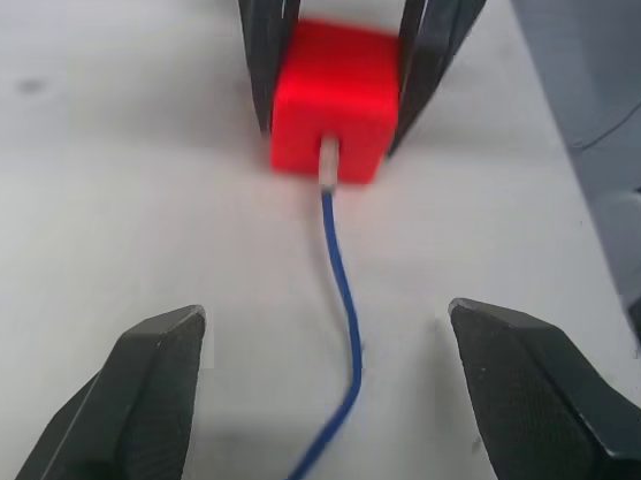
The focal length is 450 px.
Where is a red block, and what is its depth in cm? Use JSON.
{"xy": [337, 91], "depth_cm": 10.4}
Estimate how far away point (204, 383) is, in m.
0.100
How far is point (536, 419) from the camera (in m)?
0.069
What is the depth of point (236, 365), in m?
0.102
